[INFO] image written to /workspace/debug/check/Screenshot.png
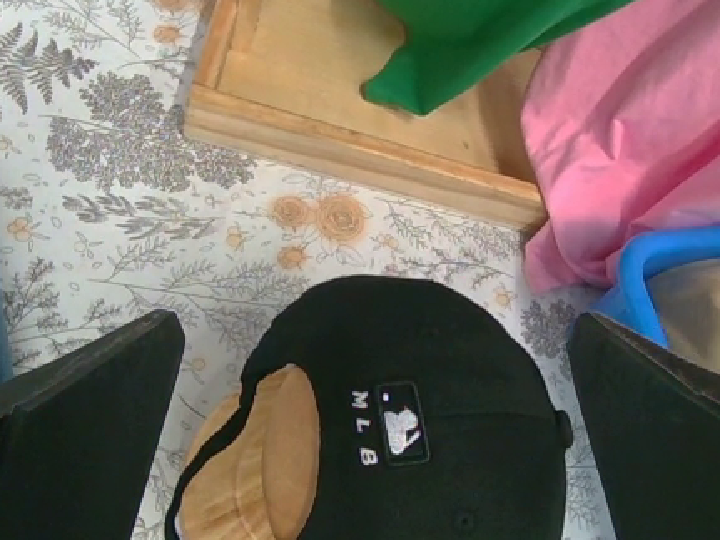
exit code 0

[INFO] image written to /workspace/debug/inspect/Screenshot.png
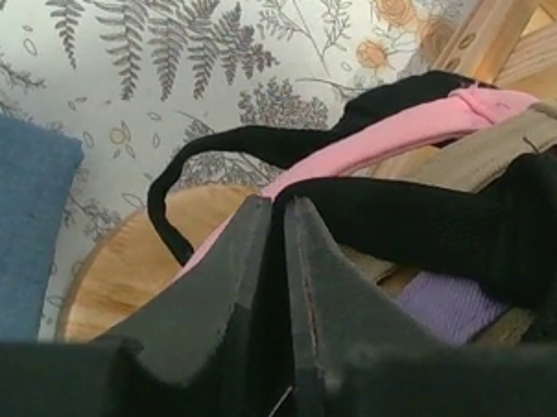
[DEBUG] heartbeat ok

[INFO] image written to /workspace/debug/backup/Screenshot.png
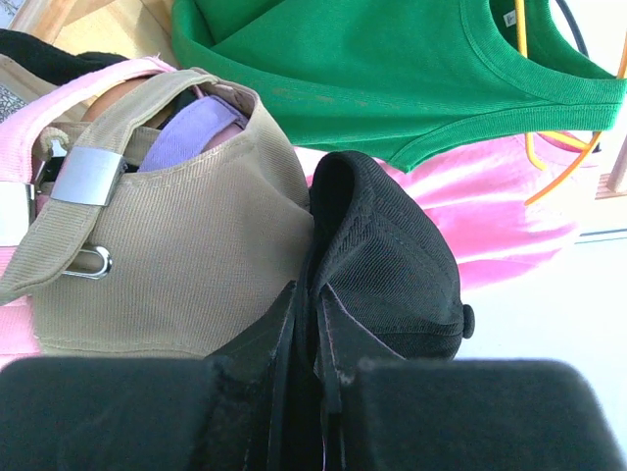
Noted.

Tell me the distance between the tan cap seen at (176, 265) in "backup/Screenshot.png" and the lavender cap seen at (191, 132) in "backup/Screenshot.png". 5.9 cm.
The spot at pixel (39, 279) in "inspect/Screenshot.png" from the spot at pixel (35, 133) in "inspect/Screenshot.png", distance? 6.2 cm.
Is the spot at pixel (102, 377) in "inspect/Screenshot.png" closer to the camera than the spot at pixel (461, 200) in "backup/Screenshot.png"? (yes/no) Yes.
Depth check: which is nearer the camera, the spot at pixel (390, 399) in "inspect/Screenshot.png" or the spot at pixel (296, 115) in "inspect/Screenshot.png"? The spot at pixel (390, 399) in "inspect/Screenshot.png".
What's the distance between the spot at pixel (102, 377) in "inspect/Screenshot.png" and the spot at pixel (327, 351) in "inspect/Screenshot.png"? 4.3 cm.
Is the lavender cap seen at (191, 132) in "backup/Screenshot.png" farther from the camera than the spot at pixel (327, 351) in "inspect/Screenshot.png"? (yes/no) Yes.
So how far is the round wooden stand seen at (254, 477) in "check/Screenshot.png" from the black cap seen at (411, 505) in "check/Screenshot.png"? 5.8 cm.
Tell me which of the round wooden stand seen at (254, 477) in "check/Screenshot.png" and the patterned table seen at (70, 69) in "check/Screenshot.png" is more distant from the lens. The patterned table.
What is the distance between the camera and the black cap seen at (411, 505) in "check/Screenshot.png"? 22.3 cm.
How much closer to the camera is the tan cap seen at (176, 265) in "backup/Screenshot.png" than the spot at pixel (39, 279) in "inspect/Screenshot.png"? 16.4 cm.
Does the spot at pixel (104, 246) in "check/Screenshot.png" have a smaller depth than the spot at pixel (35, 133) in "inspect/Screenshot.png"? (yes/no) No.
